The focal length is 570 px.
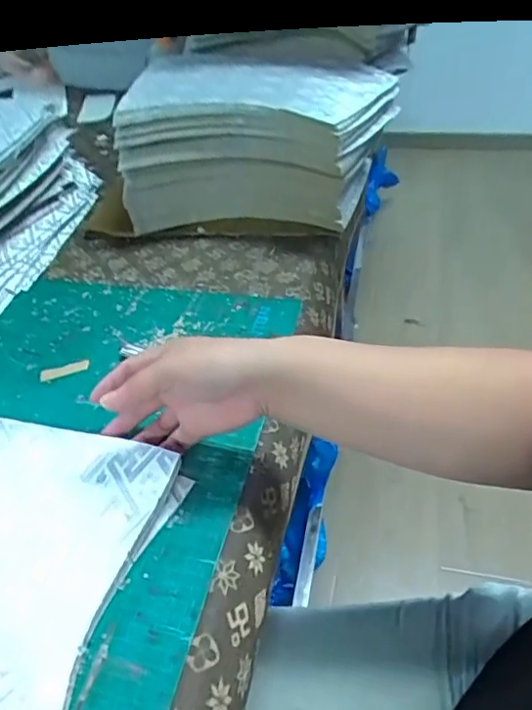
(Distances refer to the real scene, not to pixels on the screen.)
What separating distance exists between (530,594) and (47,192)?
69.2 cm

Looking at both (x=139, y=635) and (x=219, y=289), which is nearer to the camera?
(x=139, y=635)

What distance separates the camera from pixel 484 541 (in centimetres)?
111.6

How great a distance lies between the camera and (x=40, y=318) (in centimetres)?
60.6

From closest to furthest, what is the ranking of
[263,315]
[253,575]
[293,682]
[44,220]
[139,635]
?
[139,635]
[253,575]
[293,682]
[263,315]
[44,220]

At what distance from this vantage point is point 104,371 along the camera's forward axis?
52.5 centimetres

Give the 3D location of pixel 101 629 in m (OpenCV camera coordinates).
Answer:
(-0.103, 0.171, 0.354)

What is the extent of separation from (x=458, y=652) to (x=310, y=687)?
12.0 centimetres

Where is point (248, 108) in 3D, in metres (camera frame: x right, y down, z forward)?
(-0.018, -0.260, 0.598)

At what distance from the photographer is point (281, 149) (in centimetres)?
60.2

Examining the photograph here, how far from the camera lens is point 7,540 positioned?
0.405 metres

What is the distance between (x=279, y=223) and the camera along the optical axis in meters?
0.693

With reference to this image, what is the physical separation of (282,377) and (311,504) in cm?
78.0

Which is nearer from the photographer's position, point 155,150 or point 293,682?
point 293,682

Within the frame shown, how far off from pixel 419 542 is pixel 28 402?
954 mm

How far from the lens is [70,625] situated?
13.88 inches

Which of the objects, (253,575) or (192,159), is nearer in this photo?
(253,575)

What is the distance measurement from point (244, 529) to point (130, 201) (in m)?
0.437

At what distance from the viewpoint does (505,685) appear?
1.233 ft

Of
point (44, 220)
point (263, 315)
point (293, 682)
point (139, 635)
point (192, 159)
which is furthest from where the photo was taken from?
point (44, 220)

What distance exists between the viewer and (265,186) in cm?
67.5

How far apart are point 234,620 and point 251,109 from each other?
1.596 ft

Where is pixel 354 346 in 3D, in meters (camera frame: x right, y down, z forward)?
(0.062, -0.006, 0.397)
